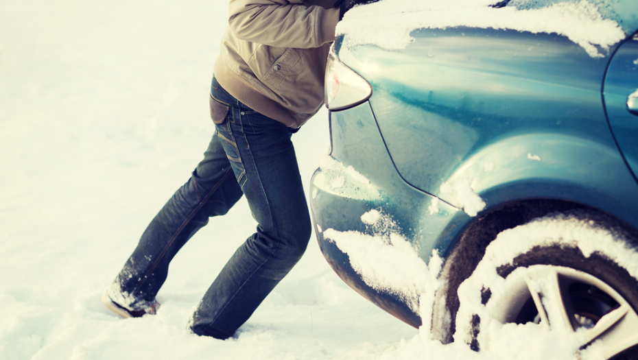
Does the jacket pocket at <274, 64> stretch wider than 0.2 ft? Yes.
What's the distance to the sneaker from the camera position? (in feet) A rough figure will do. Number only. 7
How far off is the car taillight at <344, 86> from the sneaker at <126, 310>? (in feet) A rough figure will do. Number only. 4
